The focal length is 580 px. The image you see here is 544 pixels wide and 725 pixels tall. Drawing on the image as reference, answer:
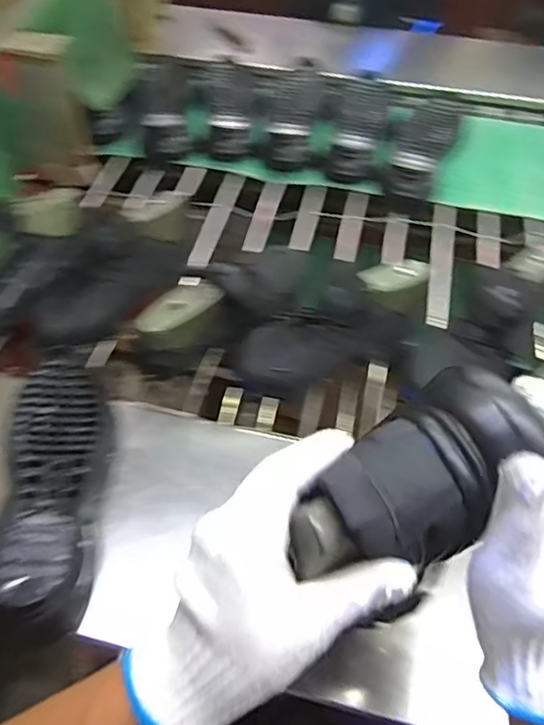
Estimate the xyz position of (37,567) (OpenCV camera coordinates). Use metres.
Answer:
(-0.210, 0.183, 0.513)

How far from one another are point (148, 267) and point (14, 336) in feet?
0.652

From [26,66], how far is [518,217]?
763 mm

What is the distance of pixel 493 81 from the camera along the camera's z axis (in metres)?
1.387

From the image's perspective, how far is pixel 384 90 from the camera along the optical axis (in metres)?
1.060

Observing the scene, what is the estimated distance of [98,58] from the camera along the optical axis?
1.021 m

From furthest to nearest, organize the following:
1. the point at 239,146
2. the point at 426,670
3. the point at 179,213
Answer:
the point at 239,146 > the point at 179,213 > the point at 426,670

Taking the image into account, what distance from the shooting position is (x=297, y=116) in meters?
1.065

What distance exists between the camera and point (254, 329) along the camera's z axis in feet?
2.245

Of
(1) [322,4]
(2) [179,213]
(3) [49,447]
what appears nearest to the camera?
(3) [49,447]

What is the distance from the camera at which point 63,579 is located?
499 millimetres

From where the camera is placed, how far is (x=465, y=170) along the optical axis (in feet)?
3.147

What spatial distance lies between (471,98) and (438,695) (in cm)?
97.8

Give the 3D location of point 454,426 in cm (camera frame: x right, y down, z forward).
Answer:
(10.0, 3.5, 32.5)

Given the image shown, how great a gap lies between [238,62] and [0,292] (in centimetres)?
68.2

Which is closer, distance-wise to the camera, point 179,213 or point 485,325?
point 485,325

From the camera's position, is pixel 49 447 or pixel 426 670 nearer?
pixel 49 447

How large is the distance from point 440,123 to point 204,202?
1.577 feet

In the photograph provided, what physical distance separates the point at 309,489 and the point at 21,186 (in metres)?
0.868

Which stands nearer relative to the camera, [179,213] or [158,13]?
[179,213]

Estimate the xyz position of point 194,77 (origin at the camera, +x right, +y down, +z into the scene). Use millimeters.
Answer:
(-150, -550, 1091)

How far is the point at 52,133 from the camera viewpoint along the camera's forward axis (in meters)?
0.829

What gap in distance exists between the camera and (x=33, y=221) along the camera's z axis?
71.6cm
